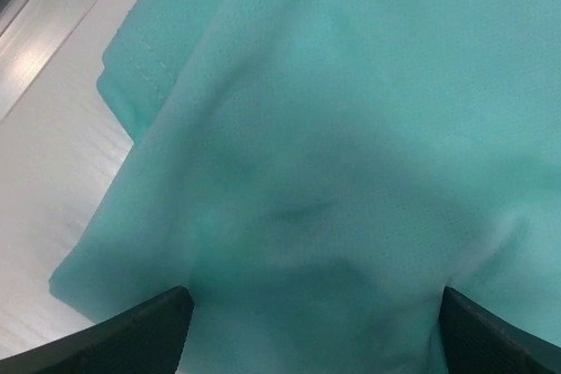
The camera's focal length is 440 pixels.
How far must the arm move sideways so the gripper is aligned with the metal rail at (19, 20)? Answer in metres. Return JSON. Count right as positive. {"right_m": -0.096}
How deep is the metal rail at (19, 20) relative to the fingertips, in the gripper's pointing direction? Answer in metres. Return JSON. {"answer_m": 0.064}
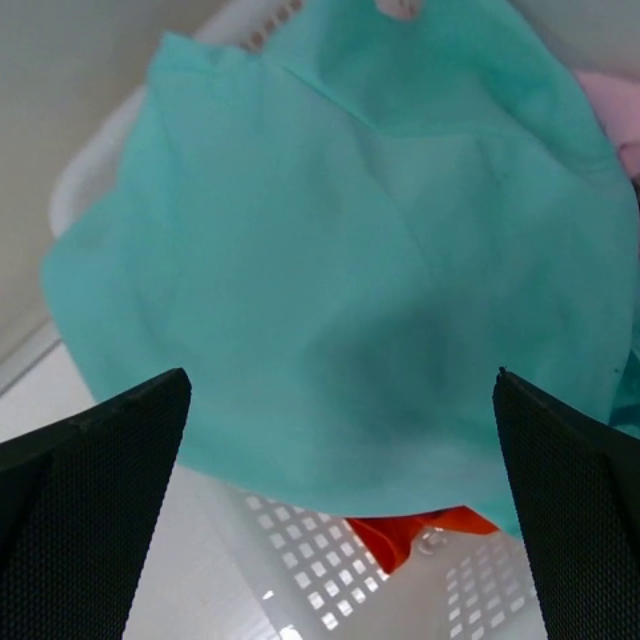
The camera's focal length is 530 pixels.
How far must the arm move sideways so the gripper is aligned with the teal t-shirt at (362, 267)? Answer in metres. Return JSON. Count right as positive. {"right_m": 0.006}
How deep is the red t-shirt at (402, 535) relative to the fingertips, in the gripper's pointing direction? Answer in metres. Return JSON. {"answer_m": 0.006}
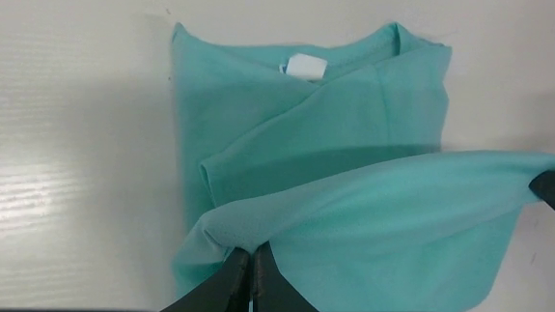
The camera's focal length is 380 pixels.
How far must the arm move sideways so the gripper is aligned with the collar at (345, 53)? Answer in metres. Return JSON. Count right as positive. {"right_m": 0.058}
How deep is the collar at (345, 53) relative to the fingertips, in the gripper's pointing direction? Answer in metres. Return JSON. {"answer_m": 0.167}
